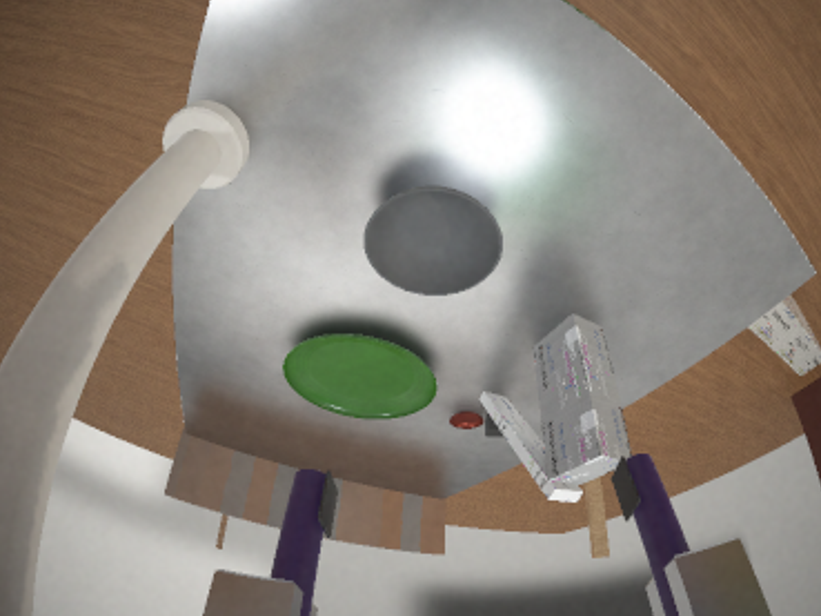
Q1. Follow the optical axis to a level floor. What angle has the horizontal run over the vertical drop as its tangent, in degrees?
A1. ~49 degrees

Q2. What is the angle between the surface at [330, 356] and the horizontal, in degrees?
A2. ~1 degree

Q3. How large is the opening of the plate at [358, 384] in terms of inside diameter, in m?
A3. ~0.237 m

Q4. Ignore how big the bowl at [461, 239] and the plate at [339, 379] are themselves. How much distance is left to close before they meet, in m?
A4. ~0.122 m

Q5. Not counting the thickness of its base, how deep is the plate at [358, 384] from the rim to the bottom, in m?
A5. ~0.020 m

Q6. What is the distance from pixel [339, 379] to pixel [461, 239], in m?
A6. ~0.340 m

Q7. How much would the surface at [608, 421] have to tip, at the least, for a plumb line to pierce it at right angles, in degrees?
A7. ~90 degrees

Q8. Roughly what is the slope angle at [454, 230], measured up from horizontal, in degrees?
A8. ~1 degree

